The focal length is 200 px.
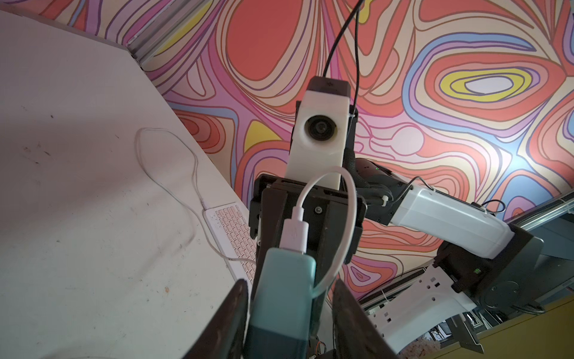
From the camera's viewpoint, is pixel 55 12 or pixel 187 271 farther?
pixel 55 12

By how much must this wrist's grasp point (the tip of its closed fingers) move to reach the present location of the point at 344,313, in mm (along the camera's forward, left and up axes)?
(-22, -20, 3)

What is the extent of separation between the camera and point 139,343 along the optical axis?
20.1 cm

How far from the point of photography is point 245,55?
522 mm

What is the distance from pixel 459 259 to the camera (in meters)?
0.328

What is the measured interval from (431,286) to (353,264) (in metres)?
0.387

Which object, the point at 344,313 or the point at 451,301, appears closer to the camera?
the point at 344,313

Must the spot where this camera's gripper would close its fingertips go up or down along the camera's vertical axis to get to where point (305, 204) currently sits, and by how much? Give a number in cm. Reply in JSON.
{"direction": "up", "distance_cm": 2.8}

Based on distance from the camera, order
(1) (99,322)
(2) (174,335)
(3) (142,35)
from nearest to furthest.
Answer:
(1) (99,322) → (2) (174,335) → (3) (142,35)

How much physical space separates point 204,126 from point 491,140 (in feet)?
2.691

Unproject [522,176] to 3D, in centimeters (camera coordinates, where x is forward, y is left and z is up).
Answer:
(59.9, -70.3, 0.1)

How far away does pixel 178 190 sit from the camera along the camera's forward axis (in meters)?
0.364

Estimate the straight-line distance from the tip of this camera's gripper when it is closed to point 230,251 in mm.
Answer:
335

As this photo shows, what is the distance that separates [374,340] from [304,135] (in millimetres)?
122

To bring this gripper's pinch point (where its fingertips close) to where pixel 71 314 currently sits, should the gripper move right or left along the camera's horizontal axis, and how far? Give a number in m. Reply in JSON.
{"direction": "left", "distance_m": 0.186}

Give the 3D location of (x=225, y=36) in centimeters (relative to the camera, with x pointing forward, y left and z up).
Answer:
(51.2, 16.0, 33.4)

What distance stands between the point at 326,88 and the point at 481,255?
34.7 centimetres

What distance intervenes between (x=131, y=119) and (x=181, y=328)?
32.5cm

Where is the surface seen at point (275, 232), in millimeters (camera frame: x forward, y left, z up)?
(141, 9, -37)

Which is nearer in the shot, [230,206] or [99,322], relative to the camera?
[99,322]

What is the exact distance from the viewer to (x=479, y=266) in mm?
304

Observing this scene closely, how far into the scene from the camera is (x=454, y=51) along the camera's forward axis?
506mm

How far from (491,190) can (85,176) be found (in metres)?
0.949

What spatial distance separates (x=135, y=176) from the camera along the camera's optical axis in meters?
0.299

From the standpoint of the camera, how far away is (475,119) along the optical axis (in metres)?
0.552

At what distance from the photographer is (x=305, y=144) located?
0.158 meters

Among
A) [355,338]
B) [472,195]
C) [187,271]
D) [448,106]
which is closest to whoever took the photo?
[355,338]
